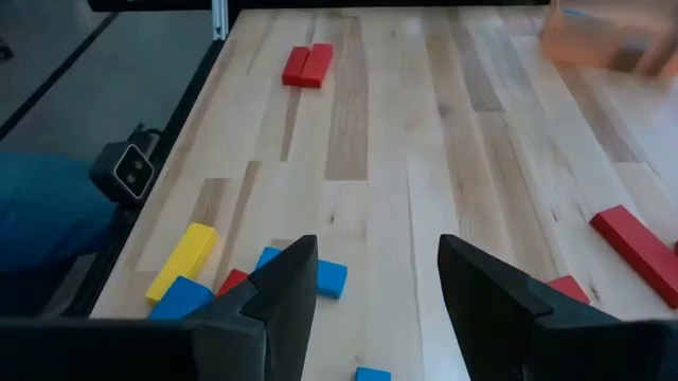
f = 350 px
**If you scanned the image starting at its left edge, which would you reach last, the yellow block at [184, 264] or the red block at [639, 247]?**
the red block

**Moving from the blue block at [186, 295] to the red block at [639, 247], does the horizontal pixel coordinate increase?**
yes

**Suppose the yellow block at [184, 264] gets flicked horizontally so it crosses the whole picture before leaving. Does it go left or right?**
right

